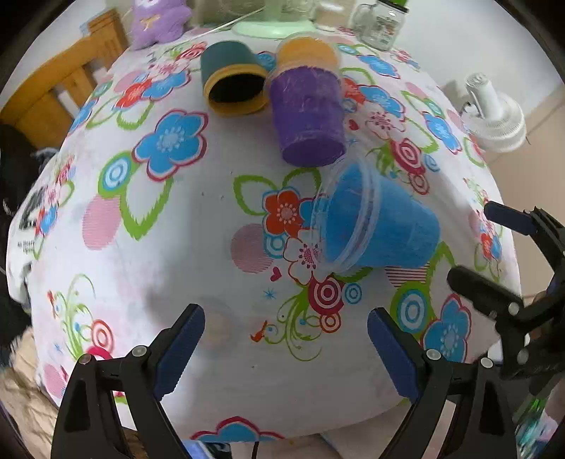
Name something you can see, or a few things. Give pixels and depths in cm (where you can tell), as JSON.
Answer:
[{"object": "dark green cup", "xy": [231, 85], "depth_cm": 17.9}, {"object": "flowered tablecloth", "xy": [170, 247], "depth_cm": 15.6}, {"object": "wooden chair", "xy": [44, 115]}, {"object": "orange cup", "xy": [305, 51]}, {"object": "blue cup", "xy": [381, 228], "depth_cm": 11.2}, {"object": "purple cup", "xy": [309, 122], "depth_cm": 13.6}]

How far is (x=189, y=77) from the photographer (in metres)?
0.209

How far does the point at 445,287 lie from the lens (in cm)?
17.3

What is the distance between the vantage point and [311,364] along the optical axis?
14.6cm

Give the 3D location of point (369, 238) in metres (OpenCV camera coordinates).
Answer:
(0.047, -0.004, 0.114)

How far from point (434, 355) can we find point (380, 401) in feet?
0.402

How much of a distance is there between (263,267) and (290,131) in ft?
0.339

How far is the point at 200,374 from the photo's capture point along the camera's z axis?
0.134 meters

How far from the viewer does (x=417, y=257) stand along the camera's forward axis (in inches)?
5.13

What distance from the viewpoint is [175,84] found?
204mm

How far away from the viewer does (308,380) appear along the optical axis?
0.466ft

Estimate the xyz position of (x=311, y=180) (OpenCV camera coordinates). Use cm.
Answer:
(2.4, -5.6, 18.2)

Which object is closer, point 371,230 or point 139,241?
point 371,230

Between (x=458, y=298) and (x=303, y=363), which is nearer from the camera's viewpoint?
(x=303, y=363)

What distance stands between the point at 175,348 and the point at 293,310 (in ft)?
0.308

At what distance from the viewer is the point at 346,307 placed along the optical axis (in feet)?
0.522

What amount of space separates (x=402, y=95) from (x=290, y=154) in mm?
264

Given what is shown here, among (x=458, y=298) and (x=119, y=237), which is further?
(x=458, y=298)
